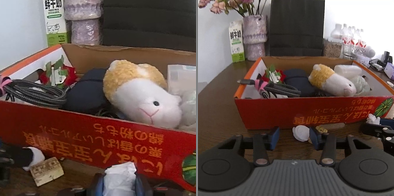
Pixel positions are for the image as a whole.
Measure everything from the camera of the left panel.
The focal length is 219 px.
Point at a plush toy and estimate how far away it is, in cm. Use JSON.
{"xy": [142, 94], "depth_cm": 24.4}
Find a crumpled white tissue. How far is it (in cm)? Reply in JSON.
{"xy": [120, 191], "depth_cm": 12.9}
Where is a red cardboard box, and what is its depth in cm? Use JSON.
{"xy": [89, 132], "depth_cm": 19.2}
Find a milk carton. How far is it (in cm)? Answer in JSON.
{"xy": [54, 12], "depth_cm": 61.1}
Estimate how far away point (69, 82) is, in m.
0.342
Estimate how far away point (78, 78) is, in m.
0.430
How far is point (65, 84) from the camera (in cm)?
33.6
